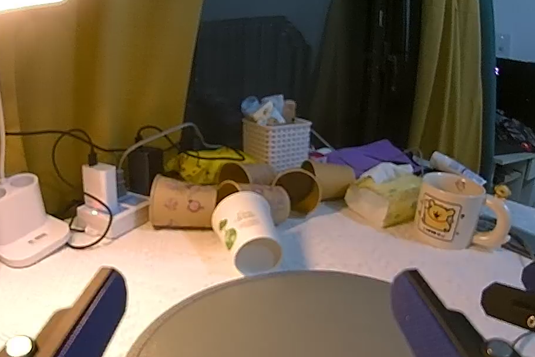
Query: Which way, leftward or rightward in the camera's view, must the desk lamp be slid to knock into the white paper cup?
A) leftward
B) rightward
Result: B) rightward
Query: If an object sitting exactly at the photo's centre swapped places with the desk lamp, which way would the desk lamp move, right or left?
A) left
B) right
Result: B) right
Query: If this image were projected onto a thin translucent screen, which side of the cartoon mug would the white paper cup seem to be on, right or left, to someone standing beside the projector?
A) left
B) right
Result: A) left
